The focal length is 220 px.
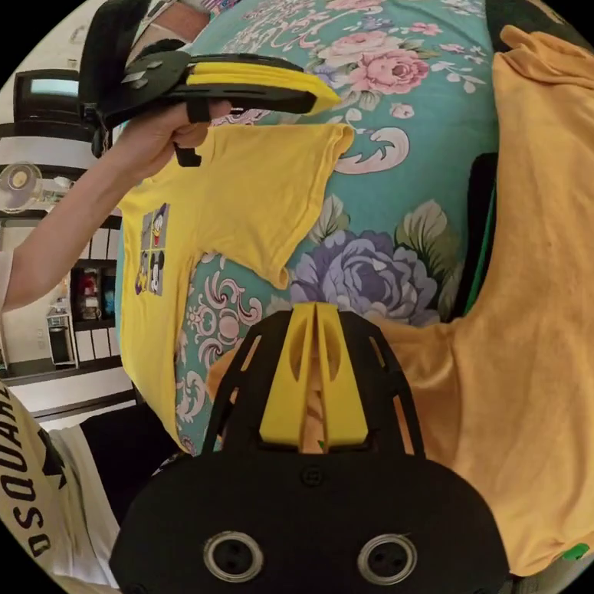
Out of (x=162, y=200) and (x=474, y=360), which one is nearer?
(x=474, y=360)

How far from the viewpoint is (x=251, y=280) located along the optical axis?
227 millimetres

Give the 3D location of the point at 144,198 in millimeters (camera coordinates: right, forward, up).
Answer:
(-373, 426, 243)

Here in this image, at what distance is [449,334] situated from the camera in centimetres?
8.4

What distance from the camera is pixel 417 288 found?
0.14 meters

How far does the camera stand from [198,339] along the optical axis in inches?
11.23

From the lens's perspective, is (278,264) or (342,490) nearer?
(342,490)

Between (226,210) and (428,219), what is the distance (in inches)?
8.73

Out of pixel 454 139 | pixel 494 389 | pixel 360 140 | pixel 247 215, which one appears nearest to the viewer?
pixel 494 389

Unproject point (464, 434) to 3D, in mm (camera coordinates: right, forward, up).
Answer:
(82, 73, -67)

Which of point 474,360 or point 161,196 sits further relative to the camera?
point 161,196

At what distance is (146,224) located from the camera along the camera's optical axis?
0.43 meters

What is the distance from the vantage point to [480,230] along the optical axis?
4.13 inches

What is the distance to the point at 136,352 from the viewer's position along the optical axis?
1.576ft

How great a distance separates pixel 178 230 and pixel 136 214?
31.1cm

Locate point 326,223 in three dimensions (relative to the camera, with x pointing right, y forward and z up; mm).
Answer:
(24, 178, 63)

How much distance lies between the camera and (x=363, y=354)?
3.28 inches

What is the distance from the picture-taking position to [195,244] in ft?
0.94

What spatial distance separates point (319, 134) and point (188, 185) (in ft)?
0.80

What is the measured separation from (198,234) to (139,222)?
0.34 meters

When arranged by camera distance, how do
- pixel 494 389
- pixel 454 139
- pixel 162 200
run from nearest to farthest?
pixel 494 389 < pixel 454 139 < pixel 162 200

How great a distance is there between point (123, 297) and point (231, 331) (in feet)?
1.80

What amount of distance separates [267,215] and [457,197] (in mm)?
172
